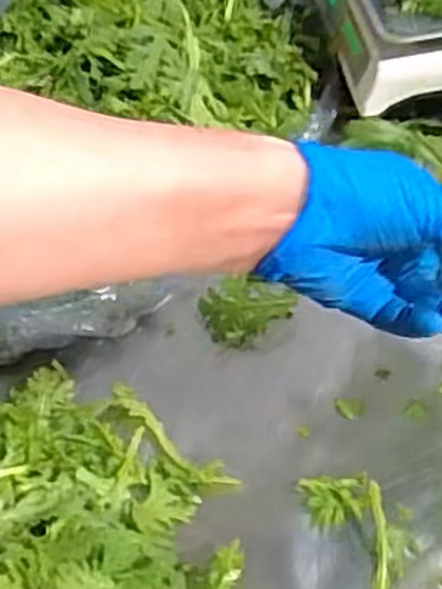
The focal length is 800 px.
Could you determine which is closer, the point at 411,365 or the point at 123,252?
the point at 123,252

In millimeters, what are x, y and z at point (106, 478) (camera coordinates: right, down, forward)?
(-77, 123, 537)

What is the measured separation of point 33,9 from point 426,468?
0.464 m

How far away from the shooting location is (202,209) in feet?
1.130

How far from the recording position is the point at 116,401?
597 mm

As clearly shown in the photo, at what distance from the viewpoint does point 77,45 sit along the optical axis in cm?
66.5

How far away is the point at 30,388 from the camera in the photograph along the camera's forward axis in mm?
595

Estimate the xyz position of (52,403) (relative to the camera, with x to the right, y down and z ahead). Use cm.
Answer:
(-12.5, 8.1, 59.3)

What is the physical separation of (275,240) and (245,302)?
25.5 cm

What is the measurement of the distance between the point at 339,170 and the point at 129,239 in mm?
103

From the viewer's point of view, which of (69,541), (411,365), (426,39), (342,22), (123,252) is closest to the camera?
(123,252)

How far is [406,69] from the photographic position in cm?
72.2

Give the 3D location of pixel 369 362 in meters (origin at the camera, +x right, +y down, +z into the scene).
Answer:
(0.113, 0.052, 0.611)

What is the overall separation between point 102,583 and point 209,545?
82 mm

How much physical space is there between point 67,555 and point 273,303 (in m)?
0.248

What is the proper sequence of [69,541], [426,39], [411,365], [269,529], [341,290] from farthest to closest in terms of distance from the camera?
[426,39] → [411,365] → [269,529] → [69,541] → [341,290]

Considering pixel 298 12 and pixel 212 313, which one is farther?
pixel 298 12

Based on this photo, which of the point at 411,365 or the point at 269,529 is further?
the point at 411,365

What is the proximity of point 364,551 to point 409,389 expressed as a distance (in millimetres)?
129

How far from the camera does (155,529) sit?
51.8 centimetres

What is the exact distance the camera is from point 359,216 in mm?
366

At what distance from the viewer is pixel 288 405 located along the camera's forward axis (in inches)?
23.35

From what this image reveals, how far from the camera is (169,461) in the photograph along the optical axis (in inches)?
22.00
